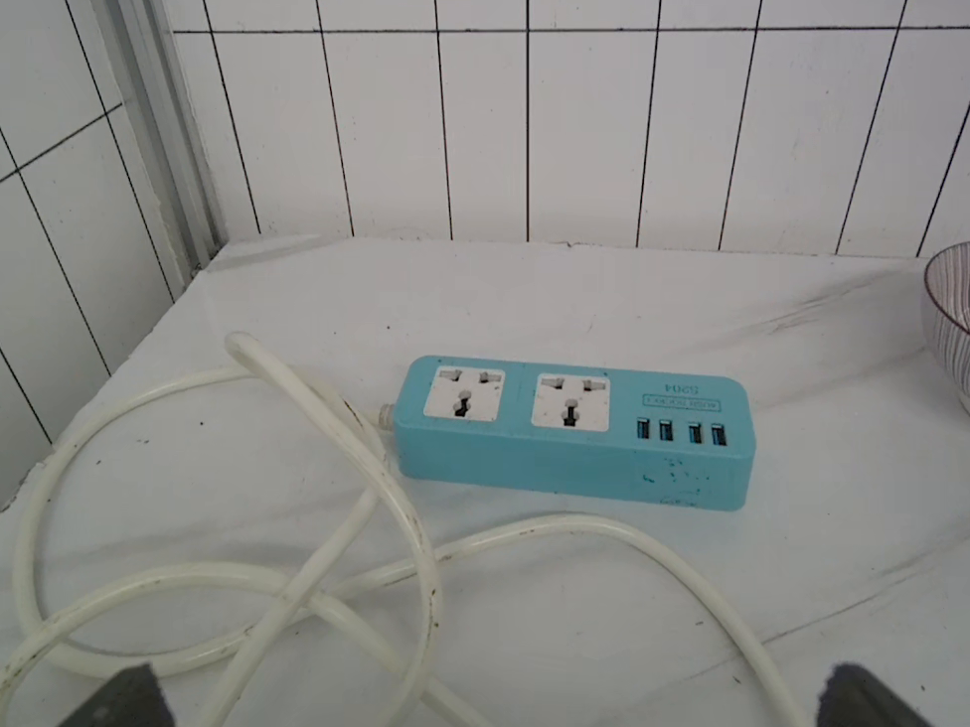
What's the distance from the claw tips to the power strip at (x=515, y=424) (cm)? 19.0 cm
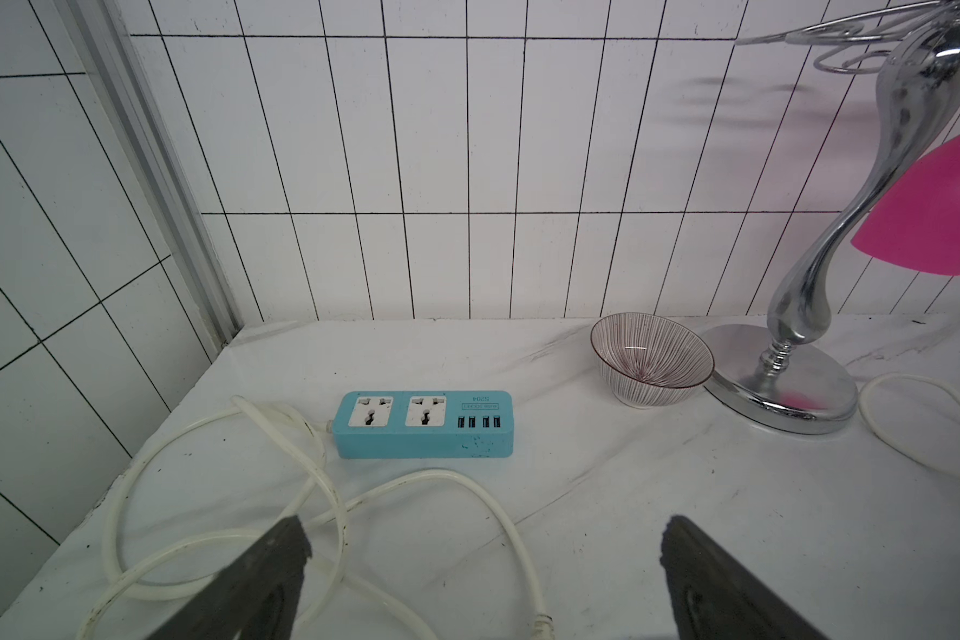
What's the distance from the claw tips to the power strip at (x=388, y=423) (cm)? 22.7 cm
